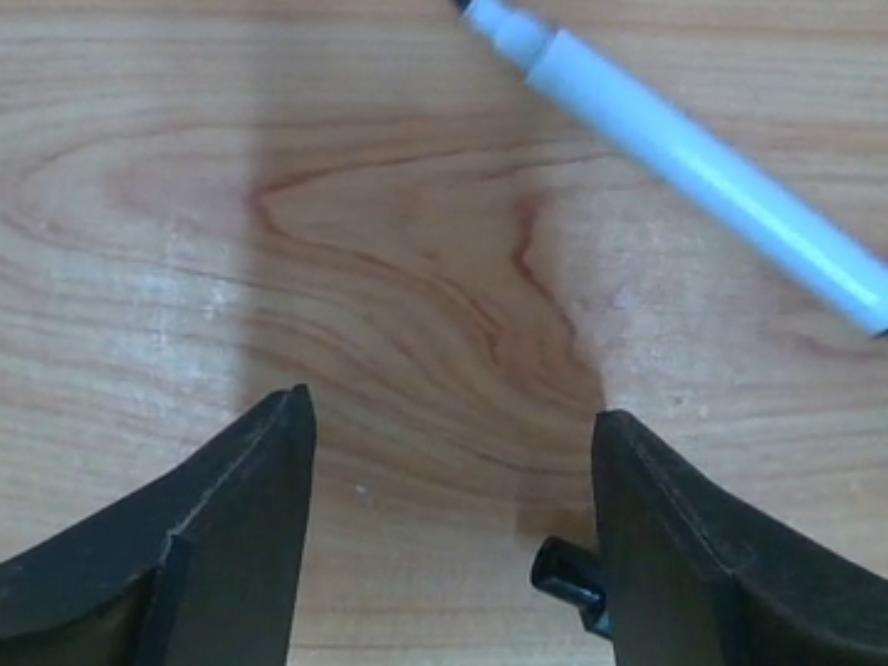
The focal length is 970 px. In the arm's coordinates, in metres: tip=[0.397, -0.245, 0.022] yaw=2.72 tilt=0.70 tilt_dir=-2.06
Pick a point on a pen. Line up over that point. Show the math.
Pen: at (589, 85)
Spot straight below the gripper: (447, 415)
Error right in the image ≈ 0.020 m
Error up in the image ≈ 0.051 m
Image right, in the arm's axes = (cos(yaw), sin(yaw)) = (cos(2.72), sin(2.72)) = (-0.912, 0.409)
Image up, in the arm's axes = (-sin(yaw), cos(yaw)) = (-0.409, -0.912)
Move = error right × image right + error up × image up = 0.020 × (-0.912, 0.409) + 0.051 × (-0.409, -0.912) = (-0.039, -0.038) m
Target = tip + move = (0.397, -0.245) + (-0.039, -0.038) = (0.358, -0.283) m
Distance to move = √((-0.039)² + (-0.038)²) = 0.054 m
Lined up to begin with (within 0.02 m)? 0.054 ≥ 0.02, so no
